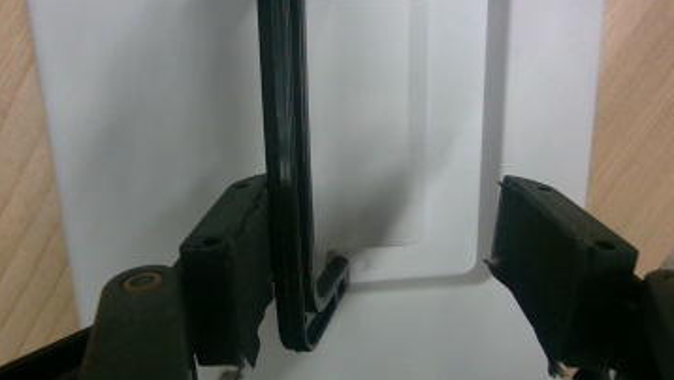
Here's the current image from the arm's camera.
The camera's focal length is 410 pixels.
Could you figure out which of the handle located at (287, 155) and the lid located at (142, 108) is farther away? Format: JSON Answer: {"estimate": "lid"}
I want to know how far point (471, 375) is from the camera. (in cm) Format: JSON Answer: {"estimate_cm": 15.9}
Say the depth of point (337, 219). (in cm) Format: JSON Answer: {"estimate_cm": 14.4}
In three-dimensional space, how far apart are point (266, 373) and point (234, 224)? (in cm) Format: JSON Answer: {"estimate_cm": 9.9}
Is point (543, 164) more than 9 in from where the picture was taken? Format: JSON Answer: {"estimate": false}
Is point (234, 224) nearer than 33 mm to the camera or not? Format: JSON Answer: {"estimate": false}
